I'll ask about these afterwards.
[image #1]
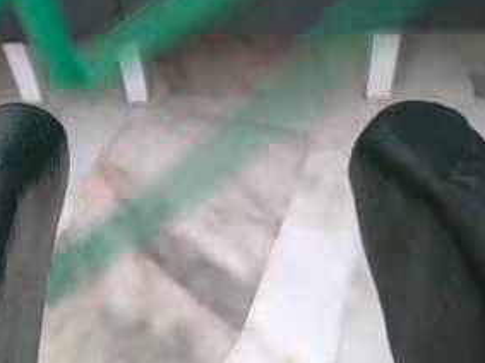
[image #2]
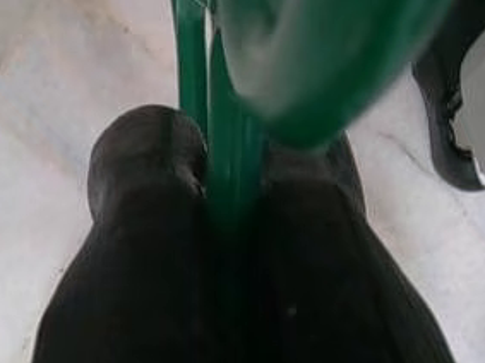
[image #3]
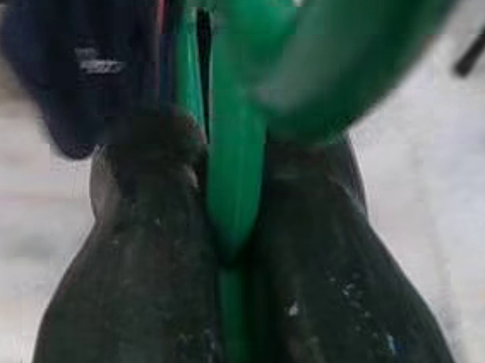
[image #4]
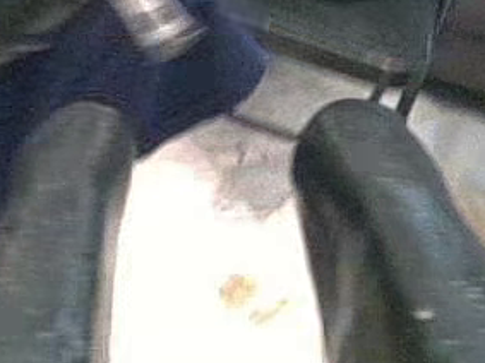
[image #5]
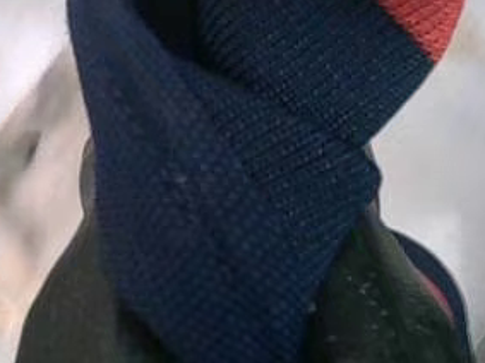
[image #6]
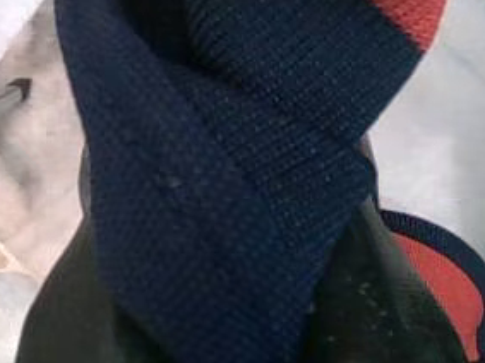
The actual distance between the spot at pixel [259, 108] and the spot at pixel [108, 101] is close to 1.3 cm.
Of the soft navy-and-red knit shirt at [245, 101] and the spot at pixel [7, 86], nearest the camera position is the soft navy-and-red knit shirt at [245, 101].
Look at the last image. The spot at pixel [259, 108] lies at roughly 6.0 cm from the camera.
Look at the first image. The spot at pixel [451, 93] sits 110.0 cm from the camera.
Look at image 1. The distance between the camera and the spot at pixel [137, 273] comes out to 90.1 cm.
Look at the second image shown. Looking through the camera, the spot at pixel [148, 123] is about 10.0 cm away.
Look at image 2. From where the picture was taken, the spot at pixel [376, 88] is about 8.5 cm away.
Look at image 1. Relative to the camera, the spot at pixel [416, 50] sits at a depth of 116.2 cm.
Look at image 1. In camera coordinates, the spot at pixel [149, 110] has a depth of 108.8 cm.
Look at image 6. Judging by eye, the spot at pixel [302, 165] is 6.1 cm from the camera.
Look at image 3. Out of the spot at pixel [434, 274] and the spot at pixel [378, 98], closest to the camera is the spot at pixel [378, 98].
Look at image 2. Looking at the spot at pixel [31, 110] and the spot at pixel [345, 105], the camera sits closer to the spot at pixel [345, 105].
